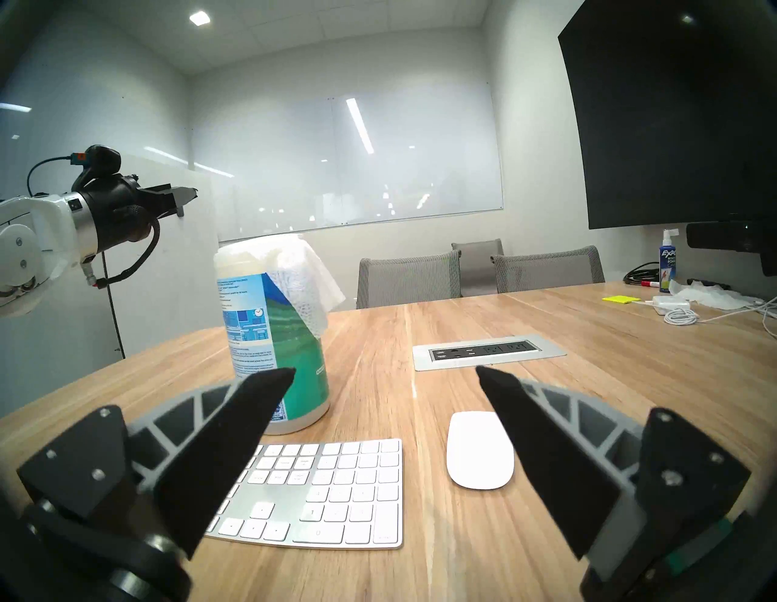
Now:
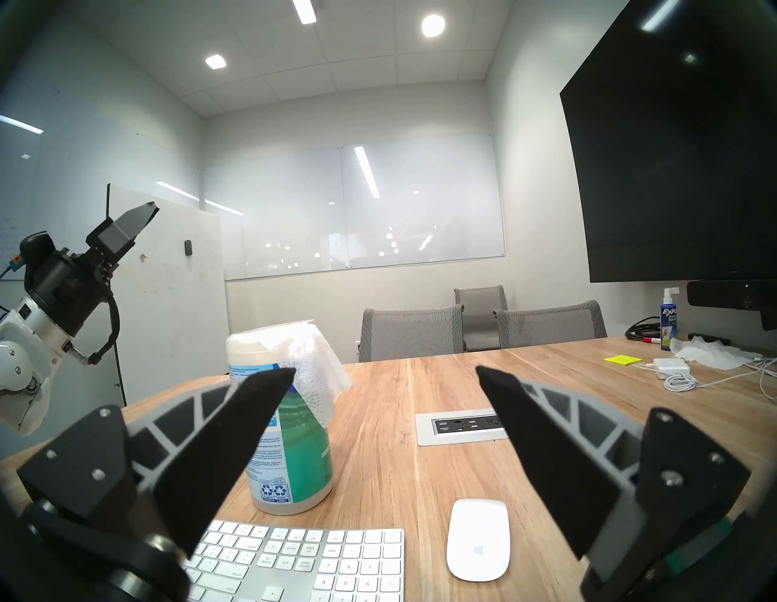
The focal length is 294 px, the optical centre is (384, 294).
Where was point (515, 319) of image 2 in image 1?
[513, 267]
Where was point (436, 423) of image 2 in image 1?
[433, 352]
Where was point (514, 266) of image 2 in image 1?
[513, 218]
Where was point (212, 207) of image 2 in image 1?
[201, 169]
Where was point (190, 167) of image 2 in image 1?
[177, 127]
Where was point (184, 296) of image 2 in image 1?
[178, 258]
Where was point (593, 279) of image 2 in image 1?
[592, 226]
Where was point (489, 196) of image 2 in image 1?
[487, 146]
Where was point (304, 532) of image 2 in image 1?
[299, 447]
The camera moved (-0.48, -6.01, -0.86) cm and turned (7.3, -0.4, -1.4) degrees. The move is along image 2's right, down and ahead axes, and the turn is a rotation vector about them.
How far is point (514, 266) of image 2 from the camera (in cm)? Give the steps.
Same point in image 1: (513, 218)
Lens distortion: small
Corrected for the turn = (513, 218) rotated by (-7.3, 0.4, 1.4) degrees = (514, 260)
Parallax in y = 260 - 266 = -6 px, too small to triangulate
Depth: about 250.9 cm
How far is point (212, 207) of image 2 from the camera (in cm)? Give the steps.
Same point in image 1: (201, 169)
Lens distortion: too large to triangulate
Depth: about 293.7 cm
